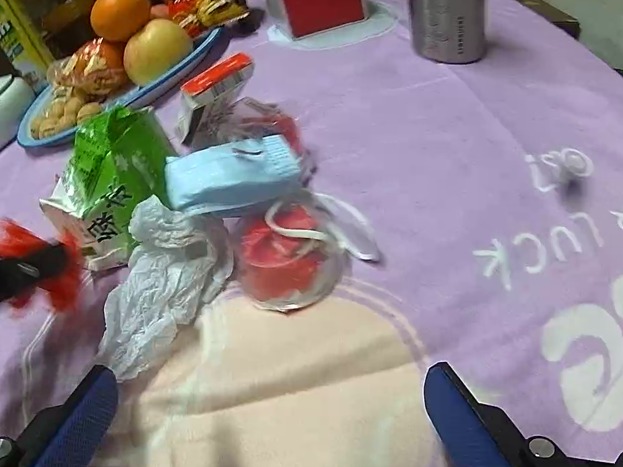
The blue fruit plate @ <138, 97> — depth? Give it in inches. 13.4 in.
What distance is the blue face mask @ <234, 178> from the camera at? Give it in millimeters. The blue face mask @ <234, 178> sits about 172 mm away.
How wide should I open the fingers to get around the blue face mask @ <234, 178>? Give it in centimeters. Best guess: 3.6 cm.
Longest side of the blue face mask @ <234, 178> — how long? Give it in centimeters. Maybe 6.4 cm.
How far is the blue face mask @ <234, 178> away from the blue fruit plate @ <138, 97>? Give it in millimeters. Around 241 mm, point to point.
